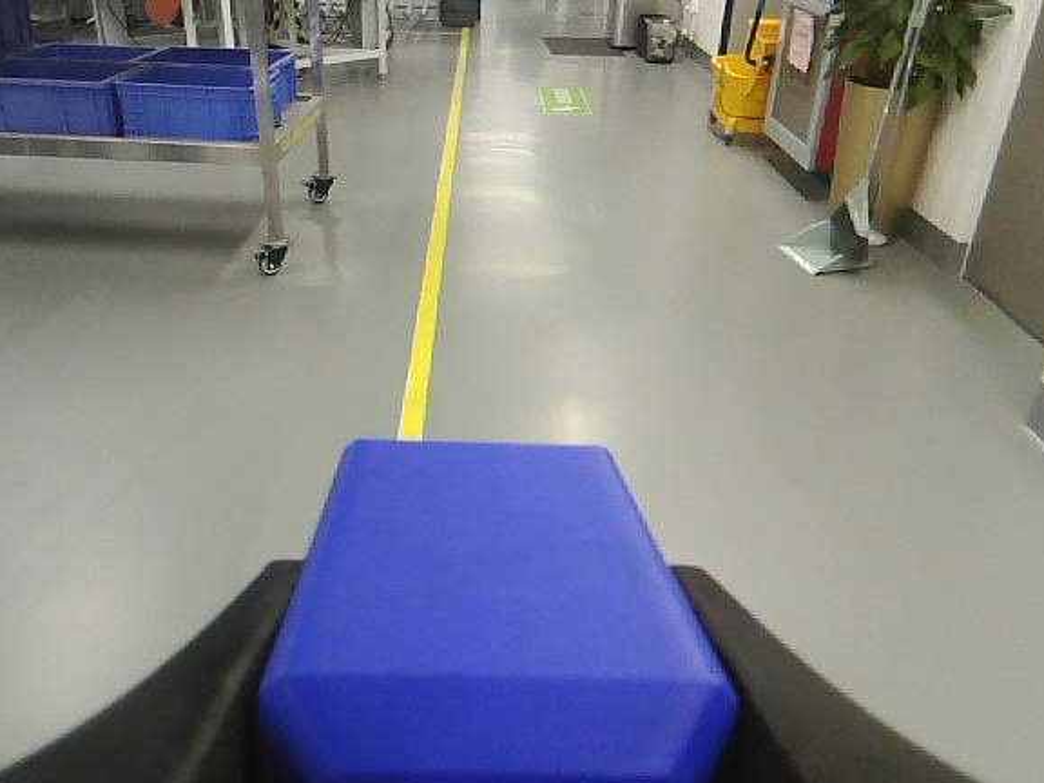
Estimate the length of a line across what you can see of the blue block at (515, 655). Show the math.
Real span ≈ 4.5 cm
Endpoints: (272, 655), (715, 655)
Apparent span = 715 − 272 = 443 px
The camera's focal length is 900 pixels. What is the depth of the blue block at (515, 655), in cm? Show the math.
Distance = focal length × real span ÷ apparent span = 900 × 4.5 ÷ 443 = 9.1 cm
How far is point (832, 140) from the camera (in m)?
3.46
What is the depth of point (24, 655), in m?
1.41
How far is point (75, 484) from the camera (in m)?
1.79
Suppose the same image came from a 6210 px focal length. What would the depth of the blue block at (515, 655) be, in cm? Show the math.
Distance = focal length × real span ÷ apparent span = 6210 × 4.5 ÷ 443 = 63.1 cm
